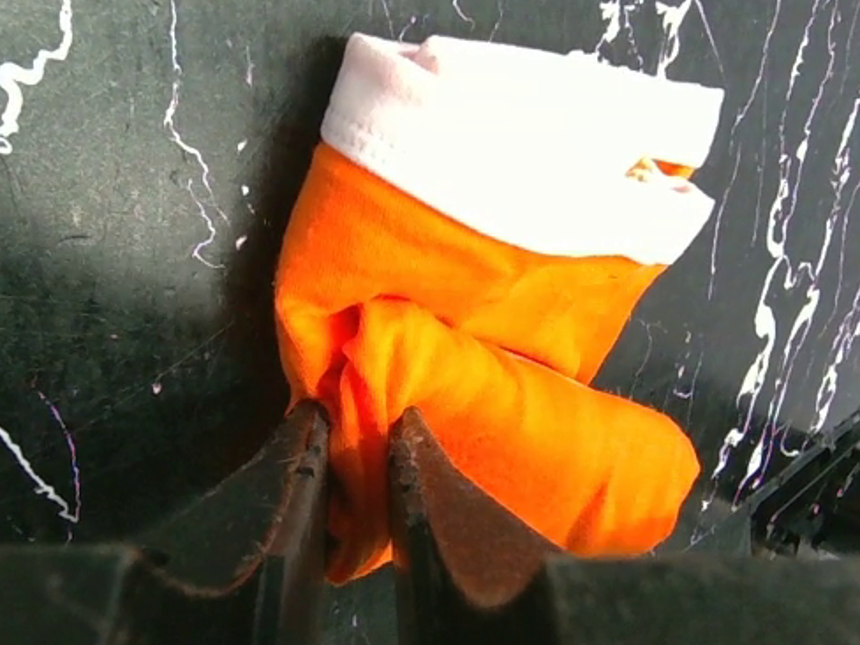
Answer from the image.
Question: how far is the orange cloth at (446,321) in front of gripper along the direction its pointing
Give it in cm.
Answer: Estimated 1.1 cm.

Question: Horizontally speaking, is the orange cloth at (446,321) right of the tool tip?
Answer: Yes.

